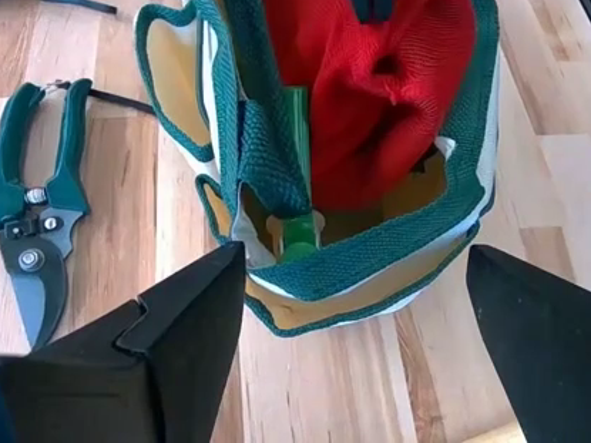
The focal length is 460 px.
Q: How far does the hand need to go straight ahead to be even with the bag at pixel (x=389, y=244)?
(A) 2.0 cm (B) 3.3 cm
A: B
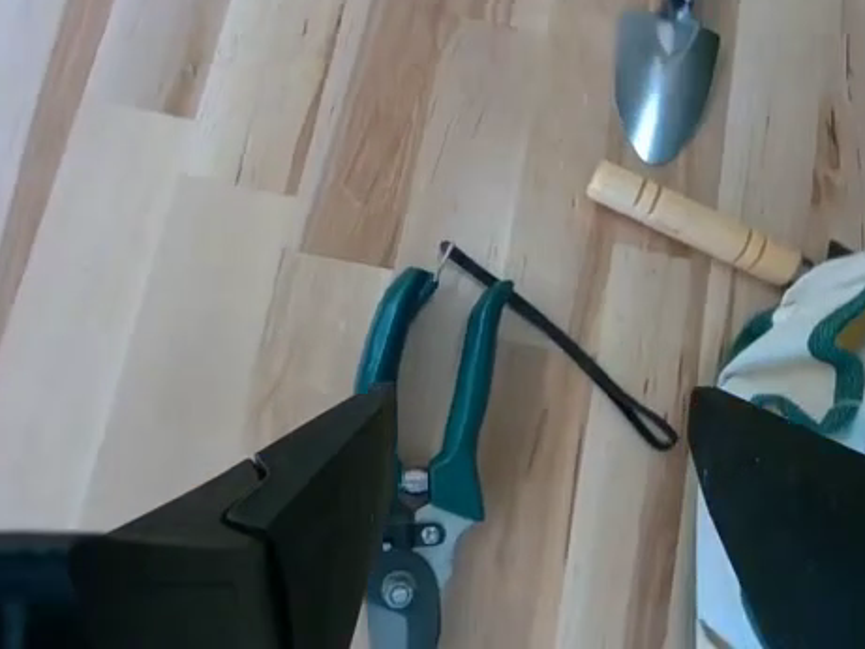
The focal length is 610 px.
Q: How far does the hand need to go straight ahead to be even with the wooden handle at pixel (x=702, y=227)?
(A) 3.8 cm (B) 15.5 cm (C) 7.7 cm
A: B
